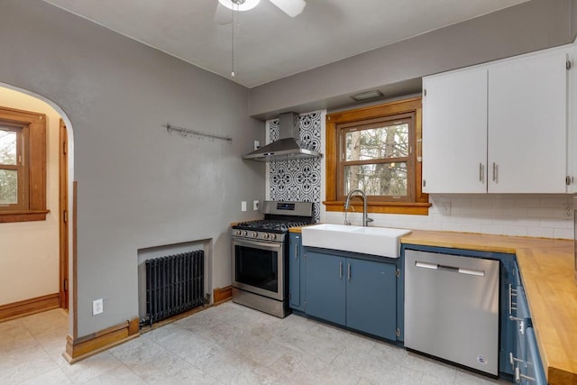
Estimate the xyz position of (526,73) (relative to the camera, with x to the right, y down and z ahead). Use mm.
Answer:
(1725, -861, 2072)

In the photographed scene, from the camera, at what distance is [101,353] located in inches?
89.6

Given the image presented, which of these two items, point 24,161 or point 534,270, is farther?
point 24,161

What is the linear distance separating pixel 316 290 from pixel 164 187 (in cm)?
180

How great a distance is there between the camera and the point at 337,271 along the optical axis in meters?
2.64

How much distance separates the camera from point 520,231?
7.67 feet

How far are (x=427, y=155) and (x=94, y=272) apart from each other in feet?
9.66

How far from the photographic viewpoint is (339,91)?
2.94 meters

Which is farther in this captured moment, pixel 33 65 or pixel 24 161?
pixel 24 161

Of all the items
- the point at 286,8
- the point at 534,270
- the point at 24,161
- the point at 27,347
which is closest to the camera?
the point at 534,270

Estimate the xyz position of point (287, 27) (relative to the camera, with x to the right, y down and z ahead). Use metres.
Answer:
(-0.01, -1.37, 2.38)

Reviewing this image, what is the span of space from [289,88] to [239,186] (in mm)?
1316

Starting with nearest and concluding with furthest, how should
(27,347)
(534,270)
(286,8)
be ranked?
(534,270), (286,8), (27,347)

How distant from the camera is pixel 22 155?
9.65 ft

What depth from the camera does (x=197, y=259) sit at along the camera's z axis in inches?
123

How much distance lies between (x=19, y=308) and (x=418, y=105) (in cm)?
448

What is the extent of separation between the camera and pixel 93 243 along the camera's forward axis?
7.56ft

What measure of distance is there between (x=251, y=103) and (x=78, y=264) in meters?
2.55

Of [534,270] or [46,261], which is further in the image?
[46,261]

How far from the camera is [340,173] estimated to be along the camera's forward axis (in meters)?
3.40

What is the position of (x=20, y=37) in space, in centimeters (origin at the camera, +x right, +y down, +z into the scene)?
(-184, -106, 196)

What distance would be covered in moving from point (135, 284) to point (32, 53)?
1.94 meters

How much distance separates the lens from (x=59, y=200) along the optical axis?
3.14m
